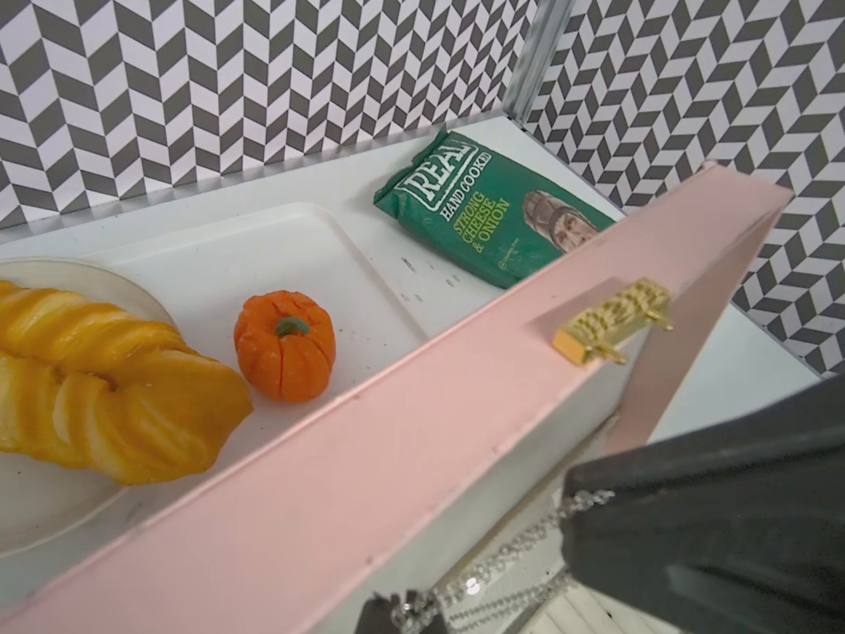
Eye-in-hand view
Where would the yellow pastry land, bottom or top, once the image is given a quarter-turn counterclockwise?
Bottom.

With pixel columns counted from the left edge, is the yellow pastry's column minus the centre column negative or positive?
Negative.

